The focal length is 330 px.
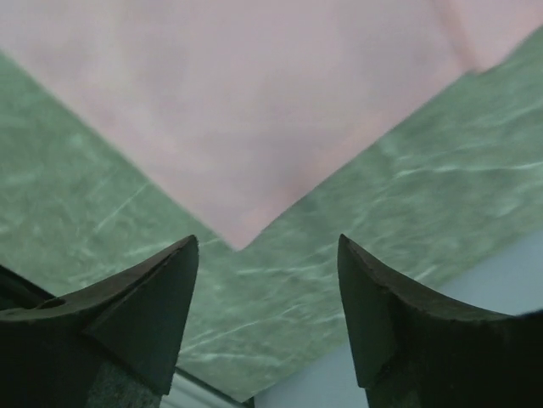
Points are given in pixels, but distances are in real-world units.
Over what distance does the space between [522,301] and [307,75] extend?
1.135 feet

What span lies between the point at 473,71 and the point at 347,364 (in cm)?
36.2

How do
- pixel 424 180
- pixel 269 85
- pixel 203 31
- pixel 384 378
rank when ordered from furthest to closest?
1. pixel 424 180
2. pixel 269 85
3. pixel 203 31
4. pixel 384 378

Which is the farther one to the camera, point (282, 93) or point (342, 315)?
point (342, 315)

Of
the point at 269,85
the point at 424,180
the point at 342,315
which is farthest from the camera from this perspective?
the point at 342,315

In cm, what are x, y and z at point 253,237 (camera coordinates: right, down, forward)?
(-2.3, 3.3, 31.6)

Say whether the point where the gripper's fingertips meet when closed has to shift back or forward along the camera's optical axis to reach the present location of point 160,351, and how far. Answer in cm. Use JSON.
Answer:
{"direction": "back", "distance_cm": 4.6}

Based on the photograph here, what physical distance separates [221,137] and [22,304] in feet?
0.790

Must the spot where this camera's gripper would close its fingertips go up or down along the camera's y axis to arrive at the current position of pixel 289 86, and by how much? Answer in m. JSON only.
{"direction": "up", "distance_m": 0.107}

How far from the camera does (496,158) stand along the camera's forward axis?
32.9 centimetres

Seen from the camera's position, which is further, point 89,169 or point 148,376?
point 89,169

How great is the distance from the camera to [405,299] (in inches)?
3.07

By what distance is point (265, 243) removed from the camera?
32.3cm

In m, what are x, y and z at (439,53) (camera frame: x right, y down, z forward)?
(0.130, -0.120, 0.265)

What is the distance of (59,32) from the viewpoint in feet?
0.687

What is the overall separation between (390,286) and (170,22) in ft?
0.712

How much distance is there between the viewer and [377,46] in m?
0.253

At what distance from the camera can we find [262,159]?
0.916 feet

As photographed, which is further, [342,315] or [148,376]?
[342,315]

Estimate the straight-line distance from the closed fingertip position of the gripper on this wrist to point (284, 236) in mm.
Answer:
175

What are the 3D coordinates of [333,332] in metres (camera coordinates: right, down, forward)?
(0.068, 0.160, 0.409)

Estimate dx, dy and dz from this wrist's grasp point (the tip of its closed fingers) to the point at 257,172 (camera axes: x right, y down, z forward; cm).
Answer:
(-1.2, -4.3, 13.5)

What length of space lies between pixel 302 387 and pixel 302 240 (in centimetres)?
24.9

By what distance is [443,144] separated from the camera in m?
0.308

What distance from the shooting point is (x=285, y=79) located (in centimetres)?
25.1

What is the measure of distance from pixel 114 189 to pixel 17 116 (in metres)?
0.079

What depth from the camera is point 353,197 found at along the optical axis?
31.7cm
